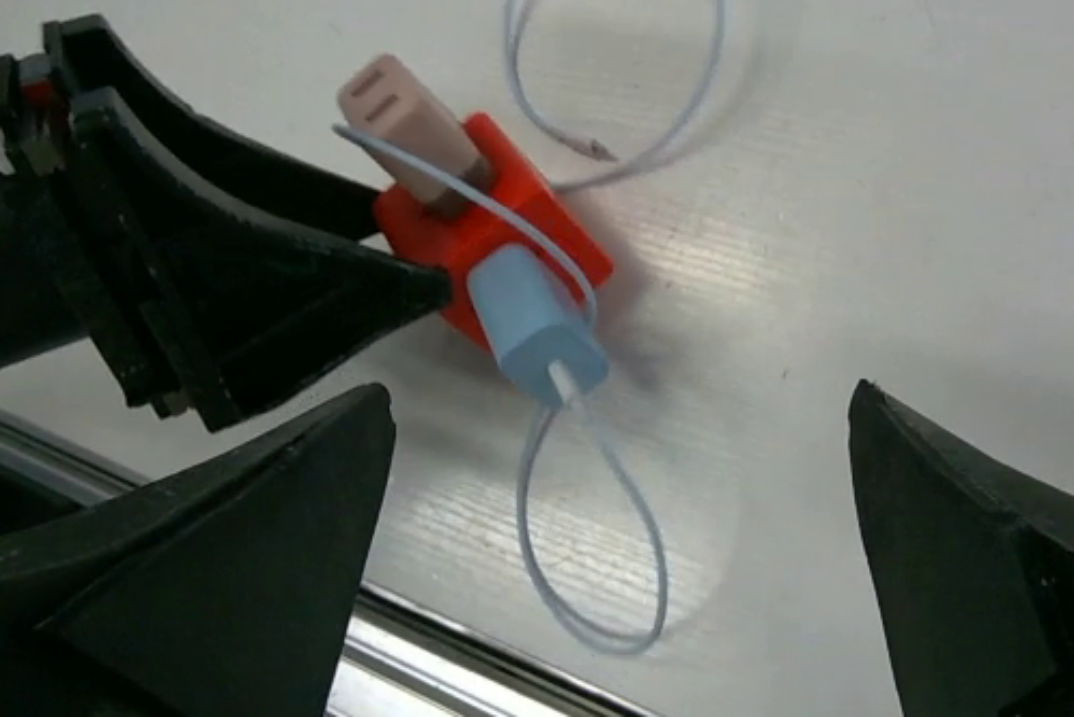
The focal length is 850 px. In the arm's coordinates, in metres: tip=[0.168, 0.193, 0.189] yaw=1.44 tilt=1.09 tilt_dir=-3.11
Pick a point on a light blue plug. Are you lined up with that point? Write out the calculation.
Light blue plug: pixel (534, 326)
Spot straight below the gripper: (790, 442)
Offset right in the picture ≈ -0.065 m
Offset up in the picture ≈ 0.035 m
Picture right, in the arm's axes = (cos(yaw), sin(yaw)) = (cos(1.44), sin(1.44)) = (0.130, 0.991)
Picture up, in the arm's axes = (-sin(yaw), cos(yaw)) = (-0.991, 0.130)
Move = offset right × picture right + offset up × picture up = -0.065 × (0.130, 0.991) + 0.035 × (-0.991, 0.130) = (-0.043, -0.060) m
Target = tip + move = (0.168, 0.193) + (-0.043, -0.060) = (0.125, 0.133) m
Length of the move = √((-0.043)² + (-0.060)²) = 0.074 m
Lined up (within 0.02 m)? 0.074 ≥ 0.02, so no
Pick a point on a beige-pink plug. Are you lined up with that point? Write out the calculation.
Beige-pink plug: pixel (386, 104)
Spot straight below the gripper: (790, 442)
Offset right in the picture ≈ -0.109 m
Offset up in the picture ≈ 0.106 m
Picture right, in the arm's axes = (cos(yaw), sin(yaw)) = (cos(1.44), sin(1.44)) = (0.130, 0.991)
Picture up, in the arm's axes = (-sin(yaw), cos(yaw)) = (-0.991, 0.130)
Move = offset right × picture right + offset up × picture up = -0.109 × (0.130, 0.991) + 0.106 × (-0.991, 0.130) = (-0.119, -0.094) m
Target = tip + move = (0.168, 0.193) + (-0.119, -0.094) = (0.049, 0.099) m
Length of the move = √((-0.119)² + (-0.094)²) = 0.152 m
Lined up (within 0.02 m)? 0.152 ≥ 0.02, so no
